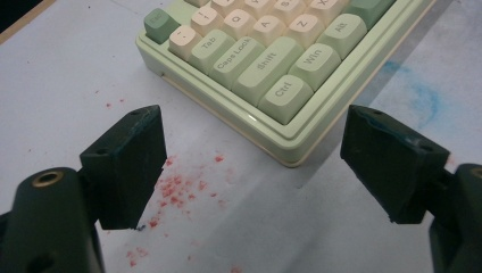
gripper aperture needed for the Ctrl key at (290,93)?
2.2 centimetres
From where this photo was taken, how far away is the Ctrl key at (290,93)?
11.5 centimetres
how far away is the keyboard from the camera in this shot
12.6 centimetres
